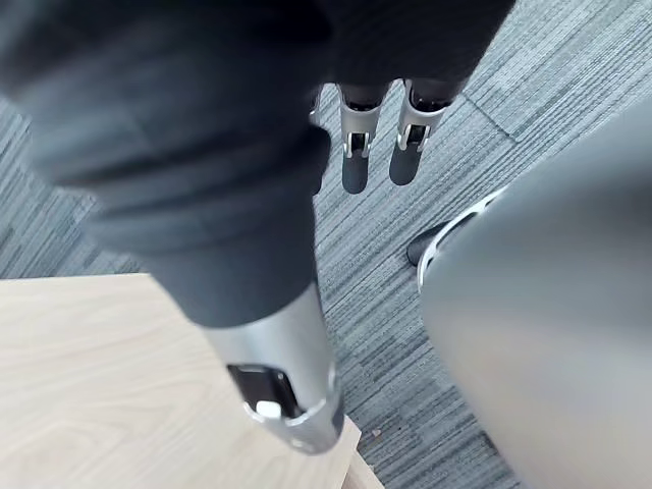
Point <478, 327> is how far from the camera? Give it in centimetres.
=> About 8.7 centimetres.
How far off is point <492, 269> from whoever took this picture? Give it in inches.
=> About 3.3 inches.
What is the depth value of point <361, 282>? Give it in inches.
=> About 23.6 inches.
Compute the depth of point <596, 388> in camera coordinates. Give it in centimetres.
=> About 6.6 centimetres.
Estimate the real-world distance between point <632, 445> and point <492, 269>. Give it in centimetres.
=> About 4.6 centimetres.
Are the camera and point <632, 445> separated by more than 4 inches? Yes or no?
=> No.
